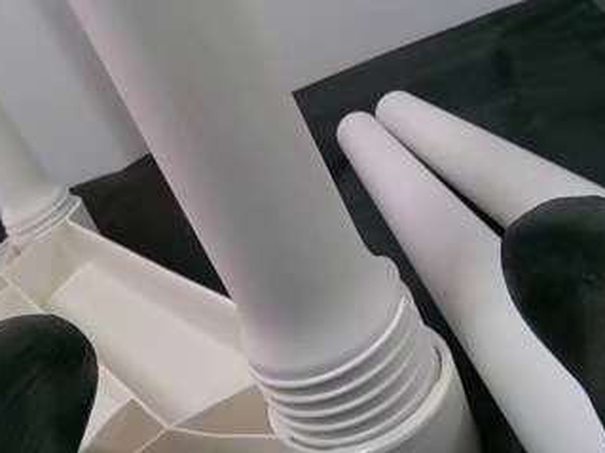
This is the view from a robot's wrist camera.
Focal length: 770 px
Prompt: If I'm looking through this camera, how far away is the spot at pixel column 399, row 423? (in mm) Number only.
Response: 225

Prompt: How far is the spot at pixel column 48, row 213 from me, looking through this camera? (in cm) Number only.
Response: 47.4

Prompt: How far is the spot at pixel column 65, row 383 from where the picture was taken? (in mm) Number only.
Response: 90

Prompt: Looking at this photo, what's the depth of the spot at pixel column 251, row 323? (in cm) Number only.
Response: 22.2

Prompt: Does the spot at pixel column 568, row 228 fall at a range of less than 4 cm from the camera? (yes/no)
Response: no

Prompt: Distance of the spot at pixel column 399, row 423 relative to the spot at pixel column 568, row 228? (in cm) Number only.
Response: 14.3

